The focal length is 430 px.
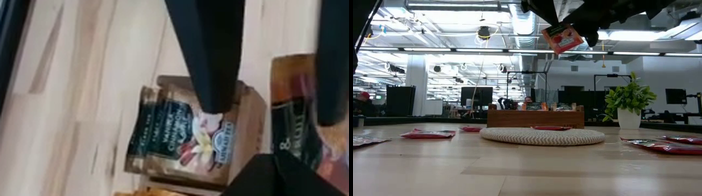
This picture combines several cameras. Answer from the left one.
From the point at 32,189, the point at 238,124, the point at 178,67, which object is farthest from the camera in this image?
the point at 32,189

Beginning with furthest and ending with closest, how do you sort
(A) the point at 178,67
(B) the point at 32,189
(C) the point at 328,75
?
1. (B) the point at 32,189
2. (A) the point at 178,67
3. (C) the point at 328,75

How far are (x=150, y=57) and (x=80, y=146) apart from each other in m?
0.108

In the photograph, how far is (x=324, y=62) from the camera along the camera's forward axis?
9.4cm

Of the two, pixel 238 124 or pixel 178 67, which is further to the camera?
pixel 178 67

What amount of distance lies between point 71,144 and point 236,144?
186 mm

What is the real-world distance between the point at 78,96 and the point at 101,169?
8.0cm

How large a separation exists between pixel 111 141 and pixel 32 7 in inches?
7.69

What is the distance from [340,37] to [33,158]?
399 mm

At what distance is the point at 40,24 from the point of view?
490 mm

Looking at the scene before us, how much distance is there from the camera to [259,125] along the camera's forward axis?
1.114ft

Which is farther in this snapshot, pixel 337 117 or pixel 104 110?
pixel 104 110

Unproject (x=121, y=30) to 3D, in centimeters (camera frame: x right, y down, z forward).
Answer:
(-5.1, -6.7, 44.1)

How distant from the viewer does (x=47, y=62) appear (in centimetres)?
46.9

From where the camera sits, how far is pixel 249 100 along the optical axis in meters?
0.316

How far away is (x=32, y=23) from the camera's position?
0.495m

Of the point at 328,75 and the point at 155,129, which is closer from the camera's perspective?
the point at 328,75

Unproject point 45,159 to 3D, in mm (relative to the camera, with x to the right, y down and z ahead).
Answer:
(-123, 60, 436)

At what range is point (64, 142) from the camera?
0.432 metres

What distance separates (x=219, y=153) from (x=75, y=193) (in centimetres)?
15.9

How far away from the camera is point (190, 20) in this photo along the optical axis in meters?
0.113

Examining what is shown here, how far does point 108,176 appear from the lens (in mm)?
401

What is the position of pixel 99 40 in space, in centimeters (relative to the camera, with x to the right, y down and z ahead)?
(-7.4, -5.9, 45.0)
